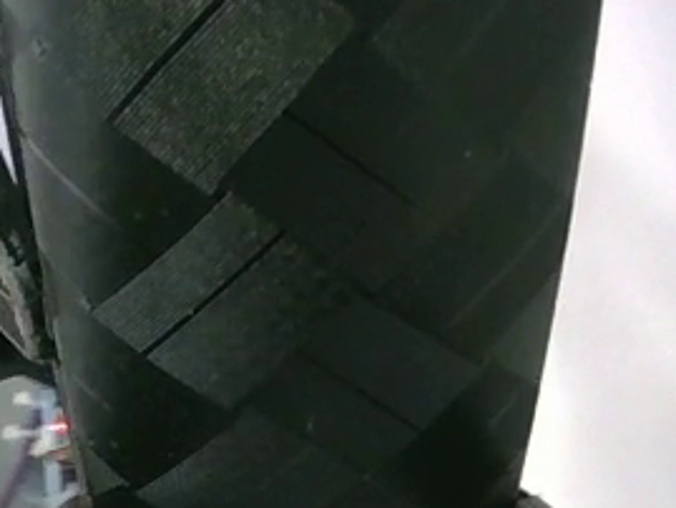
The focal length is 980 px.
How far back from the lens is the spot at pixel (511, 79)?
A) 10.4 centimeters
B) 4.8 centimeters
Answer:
A) 10.4 centimeters
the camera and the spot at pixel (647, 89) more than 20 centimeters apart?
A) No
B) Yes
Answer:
B) Yes
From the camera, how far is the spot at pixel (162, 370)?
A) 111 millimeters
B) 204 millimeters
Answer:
A) 111 millimeters
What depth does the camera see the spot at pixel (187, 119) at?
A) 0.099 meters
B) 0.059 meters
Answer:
A) 0.099 meters
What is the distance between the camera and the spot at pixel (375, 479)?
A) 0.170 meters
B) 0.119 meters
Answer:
B) 0.119 meters
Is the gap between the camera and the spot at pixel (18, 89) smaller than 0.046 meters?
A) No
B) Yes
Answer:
A) No
